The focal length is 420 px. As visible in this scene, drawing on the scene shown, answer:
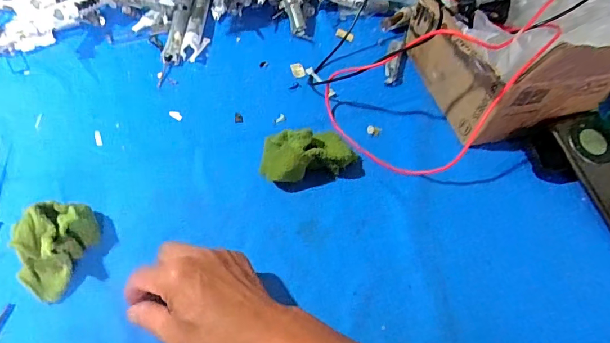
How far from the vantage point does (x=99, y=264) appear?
0.380 m

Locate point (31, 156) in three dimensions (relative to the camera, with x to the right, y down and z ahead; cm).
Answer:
(-29.8, -1.6, 44.5)

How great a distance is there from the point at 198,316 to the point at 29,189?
257mm

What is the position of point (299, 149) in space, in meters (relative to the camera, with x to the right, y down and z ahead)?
(-0.007, -0.023, 0.446)

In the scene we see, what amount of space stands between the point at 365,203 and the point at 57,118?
1.210 ft

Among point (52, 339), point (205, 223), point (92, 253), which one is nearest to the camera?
point (52, 339)

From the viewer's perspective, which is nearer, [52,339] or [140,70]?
[52,339]

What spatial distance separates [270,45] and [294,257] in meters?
0.318

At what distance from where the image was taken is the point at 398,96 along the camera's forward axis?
559mm

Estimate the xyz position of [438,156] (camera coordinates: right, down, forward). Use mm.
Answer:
(154, -17, 496)

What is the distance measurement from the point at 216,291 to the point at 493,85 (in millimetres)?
347

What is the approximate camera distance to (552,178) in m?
0.499

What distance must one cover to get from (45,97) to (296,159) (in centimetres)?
31.9

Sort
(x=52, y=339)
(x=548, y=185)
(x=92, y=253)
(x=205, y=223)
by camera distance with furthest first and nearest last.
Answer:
(x=548, y=185)
(x=205, y=223)
(x=92, y=253)
(x=52, y=339)

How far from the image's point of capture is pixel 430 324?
1.262 ft

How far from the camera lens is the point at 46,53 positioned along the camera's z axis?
1.761ft

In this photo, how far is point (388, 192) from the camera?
47.1 centimetres

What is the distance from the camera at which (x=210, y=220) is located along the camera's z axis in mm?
434

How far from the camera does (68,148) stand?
457 mm

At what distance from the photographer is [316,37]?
60.6cm

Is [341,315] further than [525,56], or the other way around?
[525,56]

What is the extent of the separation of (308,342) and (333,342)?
0.020 meters

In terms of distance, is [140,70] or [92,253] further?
[140,70]
